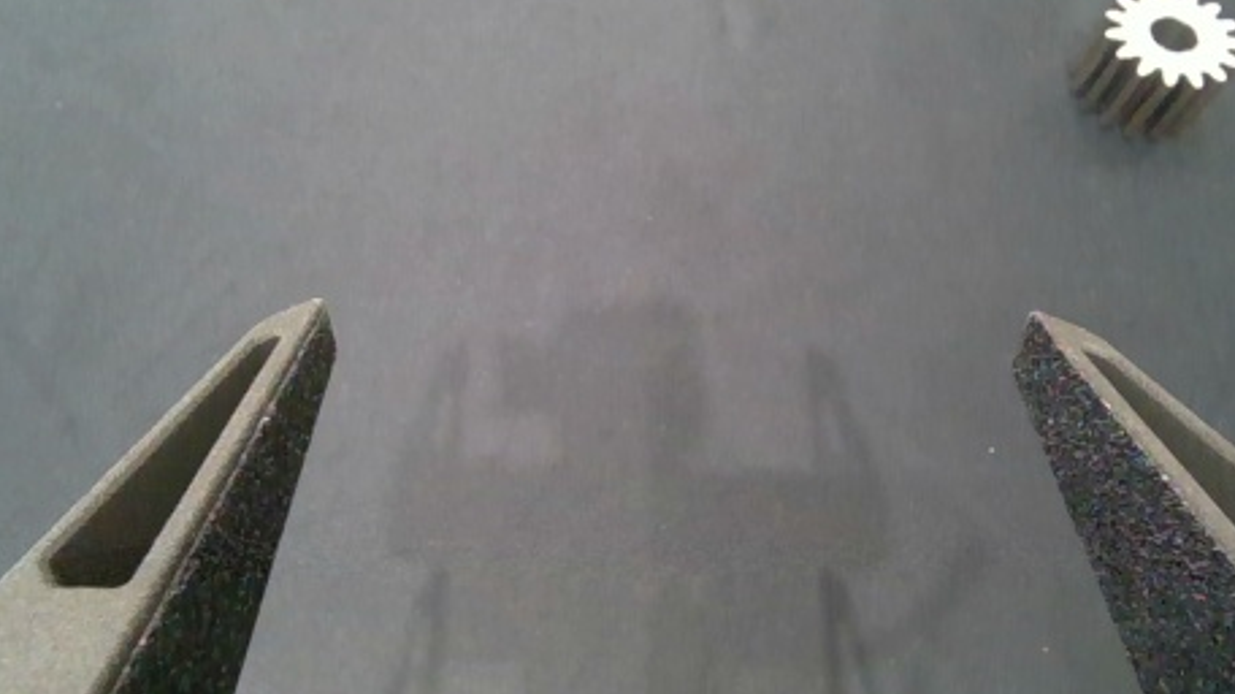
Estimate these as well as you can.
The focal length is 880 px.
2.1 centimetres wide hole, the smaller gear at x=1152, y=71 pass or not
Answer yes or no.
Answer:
no
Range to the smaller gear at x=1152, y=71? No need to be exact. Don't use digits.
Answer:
twenty-seven centimetres
